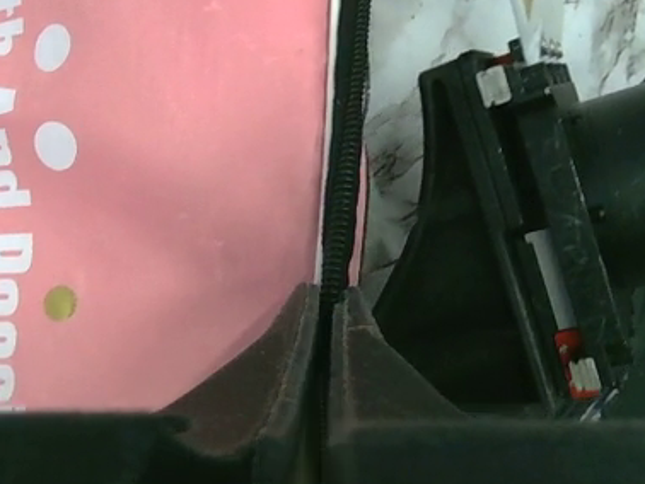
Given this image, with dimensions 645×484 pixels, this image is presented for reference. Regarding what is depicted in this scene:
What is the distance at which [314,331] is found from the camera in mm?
116

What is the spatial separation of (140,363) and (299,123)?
75 mm

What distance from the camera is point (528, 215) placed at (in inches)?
6.93

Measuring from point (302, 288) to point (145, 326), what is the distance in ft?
0.177

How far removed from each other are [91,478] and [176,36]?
151 millimetres

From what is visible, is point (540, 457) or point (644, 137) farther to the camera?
point (644, 137)

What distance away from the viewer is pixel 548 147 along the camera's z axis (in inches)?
6.52

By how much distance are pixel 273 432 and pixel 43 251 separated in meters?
0.135

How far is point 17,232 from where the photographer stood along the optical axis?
187 millimetres

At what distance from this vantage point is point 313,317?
0.123 meters

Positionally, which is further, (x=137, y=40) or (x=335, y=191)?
(x=137, y=40)

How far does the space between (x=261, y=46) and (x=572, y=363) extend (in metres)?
0.115

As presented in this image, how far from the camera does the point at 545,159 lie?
166 mm

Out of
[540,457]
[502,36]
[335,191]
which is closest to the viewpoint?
[540,457]

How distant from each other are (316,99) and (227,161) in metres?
0.027

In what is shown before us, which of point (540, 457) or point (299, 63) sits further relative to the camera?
point (299, 63)

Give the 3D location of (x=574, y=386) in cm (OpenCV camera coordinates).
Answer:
(6.8, 3.9, 17.7)

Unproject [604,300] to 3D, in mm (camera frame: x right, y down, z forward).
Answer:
(72, 15, 167)

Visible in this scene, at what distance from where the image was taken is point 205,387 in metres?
0.092

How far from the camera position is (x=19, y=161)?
0.611 ft

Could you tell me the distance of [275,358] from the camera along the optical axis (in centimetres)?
10.1

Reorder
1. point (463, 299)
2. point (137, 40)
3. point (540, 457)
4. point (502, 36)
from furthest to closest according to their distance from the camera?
point (502, 36), point (463, 299), point (137, 40), point (540, 457)

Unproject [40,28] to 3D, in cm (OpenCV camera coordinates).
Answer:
(-7.6, -5.8, 18.2)
